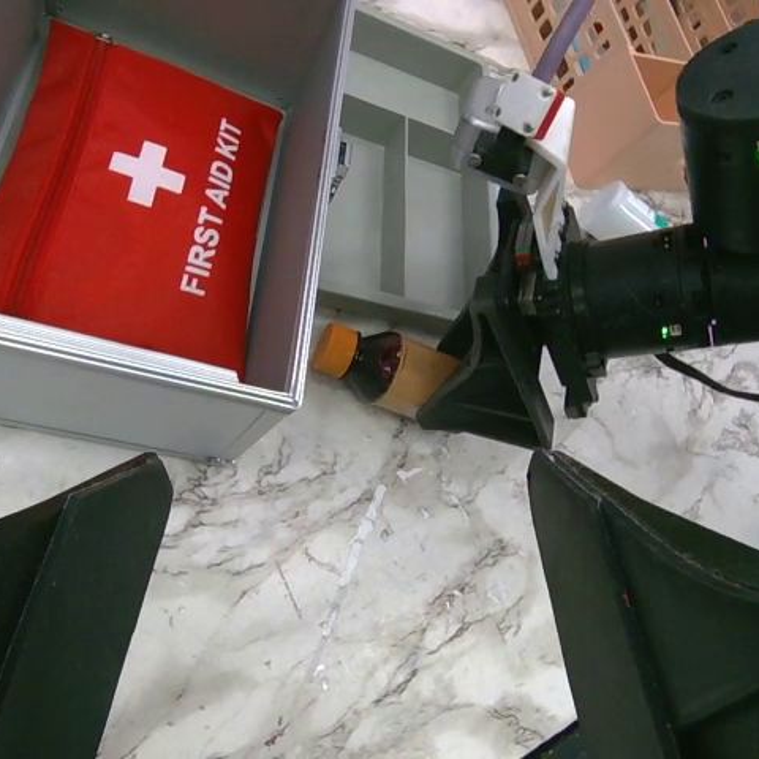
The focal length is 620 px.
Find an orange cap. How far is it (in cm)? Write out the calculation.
Pixel: (337, 343)
Edges: (325, 372), (346, 328)
Size in the image = sqrt((346 - 325)^2 + (372 - 328)^2) = 49 px
Actual size ≈ 2.8 cm
Distance from the camera = focal length * actual size / size in the image = 620 * 2.8 / 49 = 35.4 cm
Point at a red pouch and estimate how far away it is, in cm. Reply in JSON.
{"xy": [120, 230], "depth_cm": 30.6}
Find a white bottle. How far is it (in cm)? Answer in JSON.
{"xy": [615, 212], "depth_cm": 48.7}
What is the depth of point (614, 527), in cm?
9.9
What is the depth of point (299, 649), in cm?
32.0
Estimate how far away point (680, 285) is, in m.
0.256
